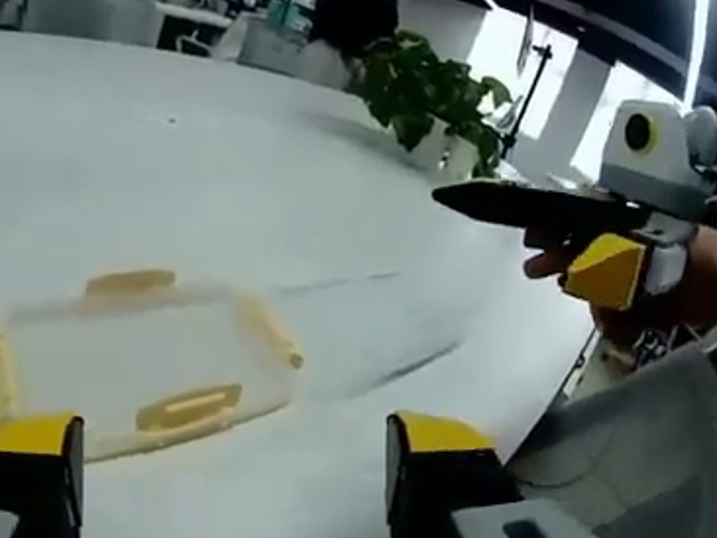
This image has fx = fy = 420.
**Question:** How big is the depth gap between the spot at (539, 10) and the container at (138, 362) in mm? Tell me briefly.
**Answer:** My estimate is 4629 millimeters.

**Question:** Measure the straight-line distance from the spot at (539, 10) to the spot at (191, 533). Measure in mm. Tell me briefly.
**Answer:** Approximately 6671 millimeters.

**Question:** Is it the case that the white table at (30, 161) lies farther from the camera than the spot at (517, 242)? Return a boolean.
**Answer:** False

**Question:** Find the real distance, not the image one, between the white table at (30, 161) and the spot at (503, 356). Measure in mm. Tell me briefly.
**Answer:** The distance is about 543 millimeters.

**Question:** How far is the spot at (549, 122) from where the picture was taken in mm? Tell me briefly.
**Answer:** Close to 5203 millimeters.

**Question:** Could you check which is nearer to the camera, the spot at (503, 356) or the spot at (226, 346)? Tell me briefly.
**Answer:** I'd say the spot at (226, 346).

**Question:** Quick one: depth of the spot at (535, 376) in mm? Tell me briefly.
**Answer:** The spot at (535, 376) sits about 442 millimeters away.

